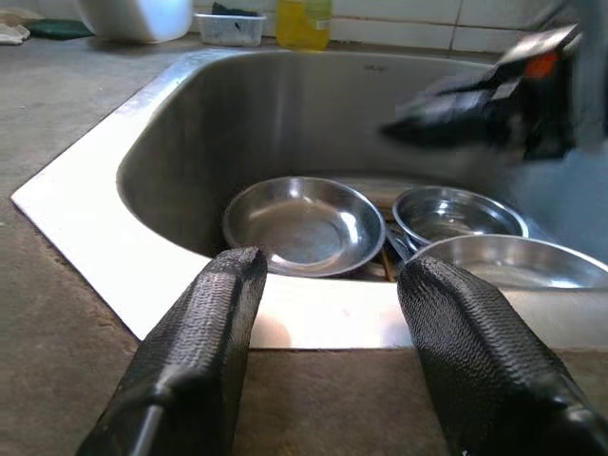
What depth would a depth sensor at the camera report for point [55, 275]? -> 0.114m.
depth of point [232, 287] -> 0.082m.
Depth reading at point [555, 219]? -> 0.462m.
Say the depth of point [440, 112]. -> 0.245m.
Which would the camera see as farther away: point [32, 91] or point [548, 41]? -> Point [32, 91].
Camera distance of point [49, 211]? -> 0.143m.
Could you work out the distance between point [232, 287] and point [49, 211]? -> 0.102m.
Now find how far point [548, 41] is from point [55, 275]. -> 0.252m.
